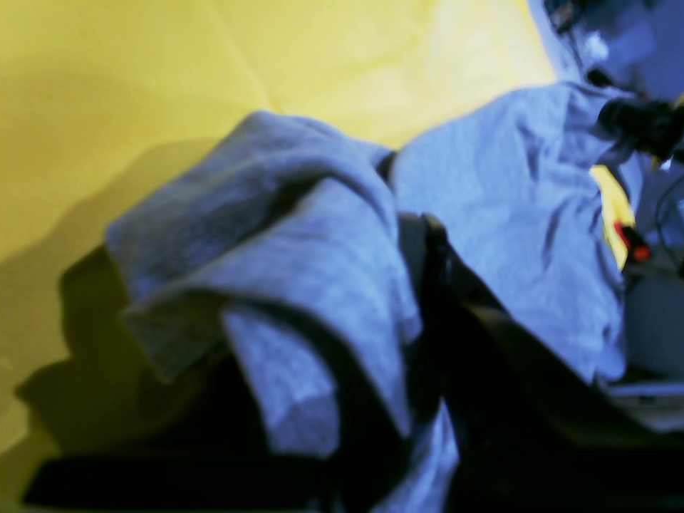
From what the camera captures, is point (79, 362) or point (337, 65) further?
point (337, 65)

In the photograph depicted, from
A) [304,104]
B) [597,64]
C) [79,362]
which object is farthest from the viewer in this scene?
[597,64]

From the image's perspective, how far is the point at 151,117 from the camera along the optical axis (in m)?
0.18

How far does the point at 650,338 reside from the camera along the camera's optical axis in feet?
4.24

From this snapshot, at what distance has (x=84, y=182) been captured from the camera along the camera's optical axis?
0.532ft

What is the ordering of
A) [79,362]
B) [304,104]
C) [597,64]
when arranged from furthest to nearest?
[597,64], [304,104], [79,362]

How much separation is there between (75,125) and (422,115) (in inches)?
9.15

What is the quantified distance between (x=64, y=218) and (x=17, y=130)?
0.04 metres

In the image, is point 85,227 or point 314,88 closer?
point 85,227

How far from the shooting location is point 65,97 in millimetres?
165

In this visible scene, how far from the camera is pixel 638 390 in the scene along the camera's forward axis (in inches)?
47.99

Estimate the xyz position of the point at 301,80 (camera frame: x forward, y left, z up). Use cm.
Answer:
(24.2, 2.4, 10.7)

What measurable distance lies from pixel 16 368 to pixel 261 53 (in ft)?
0.61

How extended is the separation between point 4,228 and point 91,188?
30 millimetres

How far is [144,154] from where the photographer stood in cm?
17.7

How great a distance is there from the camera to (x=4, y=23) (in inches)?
6.29

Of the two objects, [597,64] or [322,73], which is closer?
[322,73]

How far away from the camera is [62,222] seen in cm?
15.5

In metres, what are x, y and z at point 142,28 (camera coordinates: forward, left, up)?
(0.190, 0.090, 0.105)

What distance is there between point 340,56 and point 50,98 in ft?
0.56

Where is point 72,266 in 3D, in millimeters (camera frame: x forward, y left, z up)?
(154, 97, -4)

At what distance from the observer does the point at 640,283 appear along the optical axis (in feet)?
4.60

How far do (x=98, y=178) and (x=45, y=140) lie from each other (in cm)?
2.0
